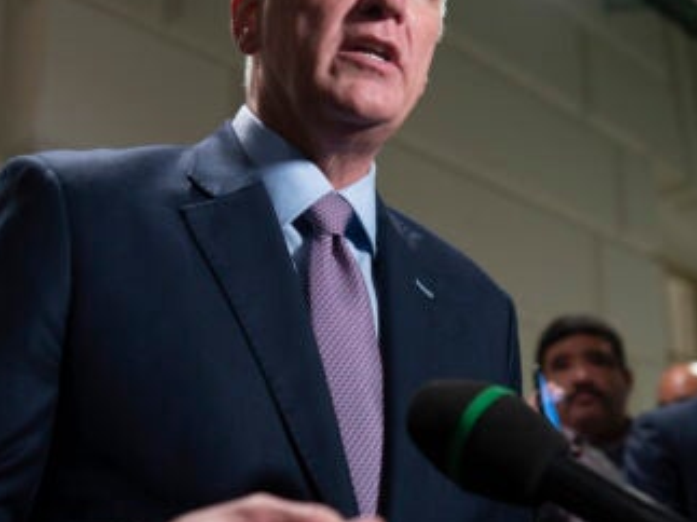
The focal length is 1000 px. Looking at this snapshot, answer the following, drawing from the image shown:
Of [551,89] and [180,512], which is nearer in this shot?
[180,512]

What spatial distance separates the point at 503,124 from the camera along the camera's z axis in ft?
13.1

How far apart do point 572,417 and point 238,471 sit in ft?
6.60

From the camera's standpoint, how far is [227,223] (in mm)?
841

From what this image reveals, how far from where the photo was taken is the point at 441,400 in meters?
0.61

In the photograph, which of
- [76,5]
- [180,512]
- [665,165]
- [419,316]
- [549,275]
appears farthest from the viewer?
[665,165]

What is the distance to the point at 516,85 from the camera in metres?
4.13

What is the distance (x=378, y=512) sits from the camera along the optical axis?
79 centimetres

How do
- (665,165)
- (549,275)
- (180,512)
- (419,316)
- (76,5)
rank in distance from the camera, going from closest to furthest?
(180,512) → (419,316) → (76,5) → (549,275) → (665,165)

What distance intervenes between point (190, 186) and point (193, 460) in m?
0.26

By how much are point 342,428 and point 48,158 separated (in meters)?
0.32

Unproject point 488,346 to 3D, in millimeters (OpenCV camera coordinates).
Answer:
(138, 83, 978)

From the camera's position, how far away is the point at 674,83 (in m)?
5.43

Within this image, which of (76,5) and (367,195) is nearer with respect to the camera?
(367,195)

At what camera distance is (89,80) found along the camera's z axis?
258 centimetres

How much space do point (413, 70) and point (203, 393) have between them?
408 millimetres

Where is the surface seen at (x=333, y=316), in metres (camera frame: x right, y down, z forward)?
(-0.01, 0.05, 0.86)

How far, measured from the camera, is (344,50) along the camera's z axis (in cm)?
94

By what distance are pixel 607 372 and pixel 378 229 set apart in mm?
1795

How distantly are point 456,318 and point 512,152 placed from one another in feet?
10.3

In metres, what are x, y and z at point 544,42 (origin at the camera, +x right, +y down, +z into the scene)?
(0.87, -0.97, 4.38)

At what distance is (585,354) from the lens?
103 inches

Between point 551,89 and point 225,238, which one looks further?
point 551,89
